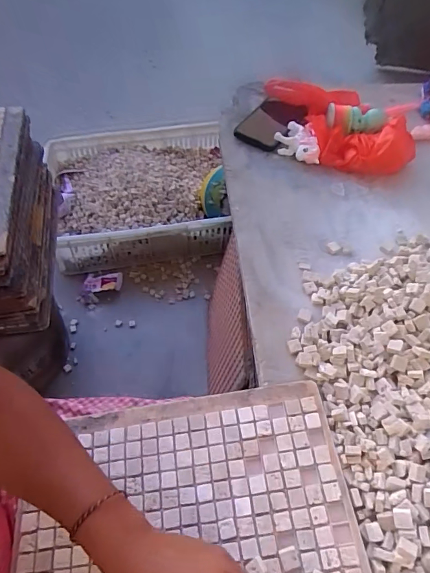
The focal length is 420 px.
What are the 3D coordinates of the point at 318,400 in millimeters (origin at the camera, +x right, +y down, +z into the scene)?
(114, 126, 461)

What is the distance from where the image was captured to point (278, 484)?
40.9 cm

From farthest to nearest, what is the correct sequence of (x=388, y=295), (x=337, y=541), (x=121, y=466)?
(x=388, y=295) → (x=121, y=466) → (x=337, y=541)

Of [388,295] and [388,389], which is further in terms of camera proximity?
[388,295]

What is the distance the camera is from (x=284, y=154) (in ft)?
2.270

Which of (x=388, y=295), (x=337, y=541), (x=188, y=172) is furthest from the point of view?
(x=188, y=172)

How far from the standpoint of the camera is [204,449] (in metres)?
0.434

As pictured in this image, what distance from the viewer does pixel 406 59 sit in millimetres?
1476

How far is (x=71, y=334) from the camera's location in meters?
1.008

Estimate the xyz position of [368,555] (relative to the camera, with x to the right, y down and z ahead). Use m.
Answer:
(0.138, 0.242, 0.377)

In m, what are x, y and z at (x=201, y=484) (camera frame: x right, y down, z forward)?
(-0.014, 0.196, 0.415)

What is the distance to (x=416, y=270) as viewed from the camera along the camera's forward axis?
1.781ft

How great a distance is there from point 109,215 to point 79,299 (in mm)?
227

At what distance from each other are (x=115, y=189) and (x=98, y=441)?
0.766 m

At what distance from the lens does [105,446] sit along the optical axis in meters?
0.441

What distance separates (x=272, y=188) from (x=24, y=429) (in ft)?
1.599

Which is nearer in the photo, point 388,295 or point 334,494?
point 334,494

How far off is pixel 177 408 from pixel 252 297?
17.6 centimetres

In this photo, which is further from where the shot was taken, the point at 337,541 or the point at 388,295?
the point at 388,295

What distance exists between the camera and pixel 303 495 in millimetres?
402

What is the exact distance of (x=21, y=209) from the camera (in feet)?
1.935

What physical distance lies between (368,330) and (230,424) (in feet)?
0.647

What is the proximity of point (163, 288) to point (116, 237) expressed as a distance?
0.183 metres
